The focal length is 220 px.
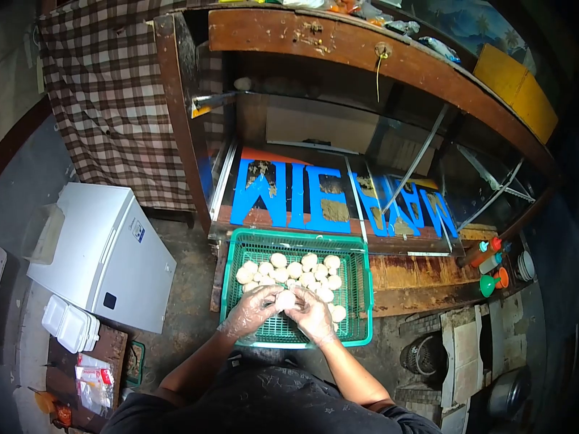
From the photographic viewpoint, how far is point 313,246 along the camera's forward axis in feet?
1.871

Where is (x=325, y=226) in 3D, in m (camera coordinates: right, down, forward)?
(0.098, 0.025, 0.608)

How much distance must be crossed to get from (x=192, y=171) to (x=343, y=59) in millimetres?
336

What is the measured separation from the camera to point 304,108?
28.09 inches

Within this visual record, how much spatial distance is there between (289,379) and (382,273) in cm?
48.4

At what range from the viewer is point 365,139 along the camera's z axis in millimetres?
775

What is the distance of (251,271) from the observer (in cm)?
59.0

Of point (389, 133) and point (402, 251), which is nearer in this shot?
point (402, 251)

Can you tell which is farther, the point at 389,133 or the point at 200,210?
the point at 389,133

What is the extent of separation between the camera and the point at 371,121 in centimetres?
71.0

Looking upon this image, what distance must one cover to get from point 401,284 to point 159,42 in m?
0.888

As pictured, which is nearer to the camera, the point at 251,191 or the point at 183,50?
the point at 183,50

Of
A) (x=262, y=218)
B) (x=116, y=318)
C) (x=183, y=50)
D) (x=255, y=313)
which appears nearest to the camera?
(x=183, y=50)

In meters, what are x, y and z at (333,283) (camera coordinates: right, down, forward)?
(0.131, 0.194, 0.625)

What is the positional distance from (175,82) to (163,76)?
23 mm

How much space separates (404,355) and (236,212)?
1609 millimetres

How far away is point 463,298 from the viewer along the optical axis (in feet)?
2.210

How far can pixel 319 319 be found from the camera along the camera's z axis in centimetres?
43.4

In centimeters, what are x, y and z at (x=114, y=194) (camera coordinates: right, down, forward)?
(-77.0, -9.8, 76.0)

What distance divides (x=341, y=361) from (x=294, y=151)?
702mm

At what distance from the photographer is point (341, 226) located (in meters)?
0.617

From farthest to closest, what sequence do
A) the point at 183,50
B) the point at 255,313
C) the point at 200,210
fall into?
the point at 200,210, the point at 255,313, the point at 183,50

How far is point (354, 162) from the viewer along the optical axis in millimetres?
807
